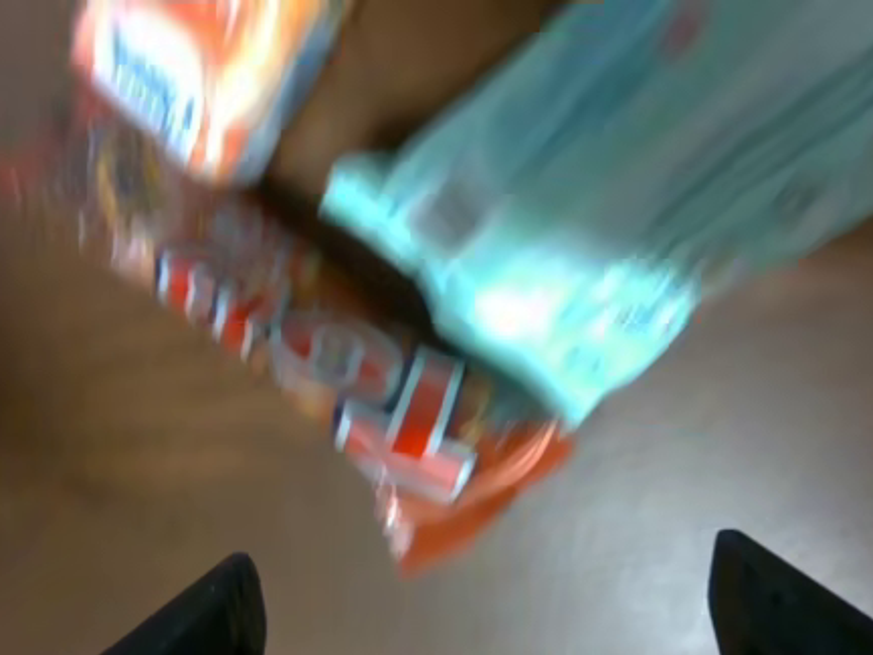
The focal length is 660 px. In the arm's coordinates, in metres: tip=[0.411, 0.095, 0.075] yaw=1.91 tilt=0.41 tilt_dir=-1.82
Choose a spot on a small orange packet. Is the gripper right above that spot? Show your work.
Small orange packet: at (441, 431)
Going straight down, the gripper lands at: (576, 439)
Error right in the picture ≈ -0.026 m
Error up in the picture ≈ 0.006 m
Picture right, in the arm's axes = (cos(yaw), sin(yaw)) = (cos(1.91), sin(1.91)) = (-0.333, 0.943)
Picture up, in the arm's axes = (-sin(yaw), cos(yaw)) = (-0.943, -0.333)
Move = error right × picture right + error up × picture up = -0.026 × (-0.333, 0.943) + 0.006 × (-0.943, -0.333) = (0.003, -0.027) m
Goal = tip + move = (0.411, 0.095) + (0.003, -0.027) = (0.414, 0.068) m
Length of the move = √(0.003² + (-0.027)²) = 0.027 m
Lined up (within 0.02 m)? 0.027 ≥ 0.02, so no
